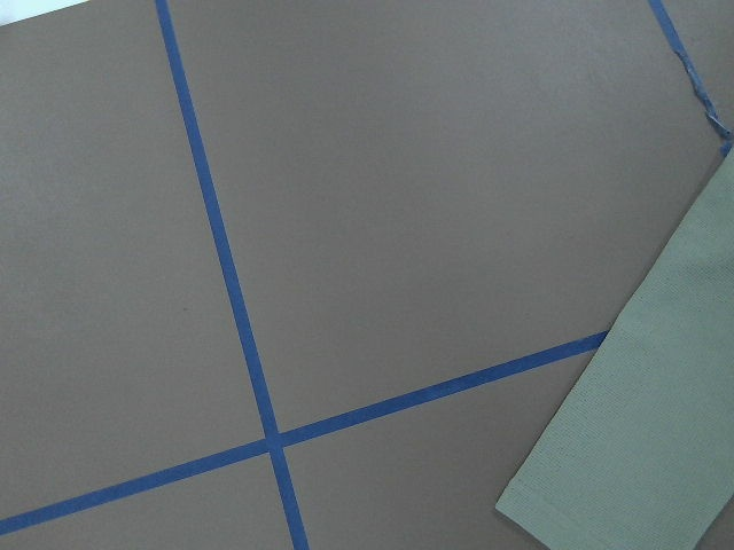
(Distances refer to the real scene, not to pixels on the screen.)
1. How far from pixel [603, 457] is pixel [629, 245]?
Approx. 15.7 cm
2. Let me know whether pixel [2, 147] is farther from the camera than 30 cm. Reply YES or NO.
YES
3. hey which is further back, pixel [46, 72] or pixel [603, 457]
Pixel [46, 72]
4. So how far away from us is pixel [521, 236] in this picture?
Approx. 40.8 cm
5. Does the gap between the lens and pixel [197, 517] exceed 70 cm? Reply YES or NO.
NO
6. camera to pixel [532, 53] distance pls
Approx. 43.8 cm
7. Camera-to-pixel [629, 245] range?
Approx. 40.5 cm
